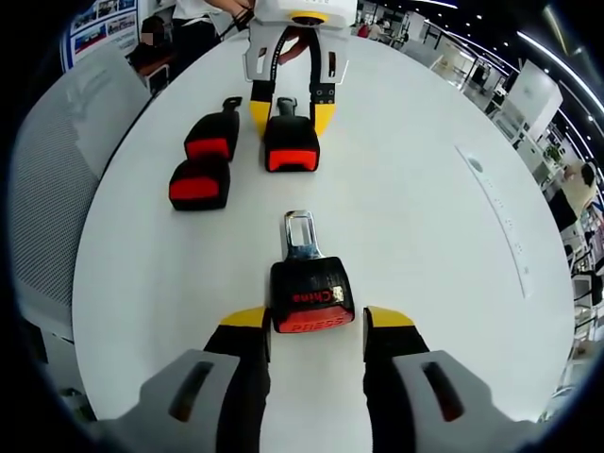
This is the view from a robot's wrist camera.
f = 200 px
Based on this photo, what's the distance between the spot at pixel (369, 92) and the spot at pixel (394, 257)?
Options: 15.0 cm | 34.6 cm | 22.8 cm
34.6 cm
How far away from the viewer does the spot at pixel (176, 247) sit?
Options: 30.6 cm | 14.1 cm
14.1 cm
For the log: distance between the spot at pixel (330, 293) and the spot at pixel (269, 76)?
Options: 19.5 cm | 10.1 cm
19.5 cm
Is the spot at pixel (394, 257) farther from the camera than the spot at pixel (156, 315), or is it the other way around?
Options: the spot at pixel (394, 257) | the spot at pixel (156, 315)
the spot at pixel (394, 257)
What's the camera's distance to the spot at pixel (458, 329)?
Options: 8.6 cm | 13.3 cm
13.3 cm
